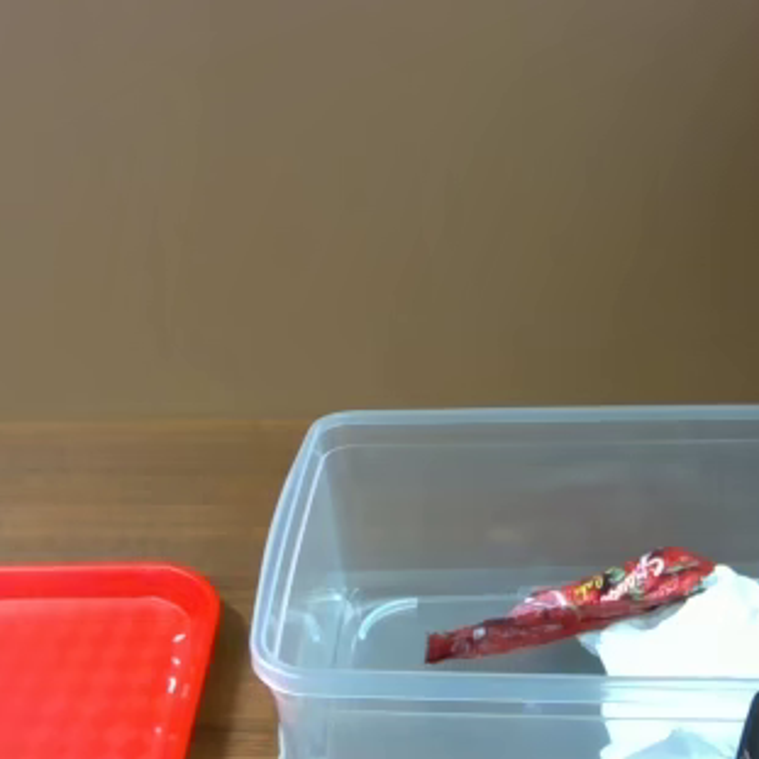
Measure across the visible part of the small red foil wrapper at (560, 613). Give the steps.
True size ≈ 13.5 cm
Endpoints: (428, 660), (706, 562)
Size in the image = √((706 − 428)² + (660 − 562)²) = 295 px
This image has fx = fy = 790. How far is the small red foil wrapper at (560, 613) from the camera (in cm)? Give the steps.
Distance from the camera = focal length × true size / size in the image = 790 × 13.5 / 295 = 36.2 cm
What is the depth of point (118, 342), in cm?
61.9
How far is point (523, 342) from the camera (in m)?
0.598
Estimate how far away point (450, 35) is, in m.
0.508
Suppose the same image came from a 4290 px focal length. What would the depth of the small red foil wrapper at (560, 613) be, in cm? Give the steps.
Distance from the camera = focal length × true size / size in the image = 4290 × 13.5 / 295 = 196.3 cm
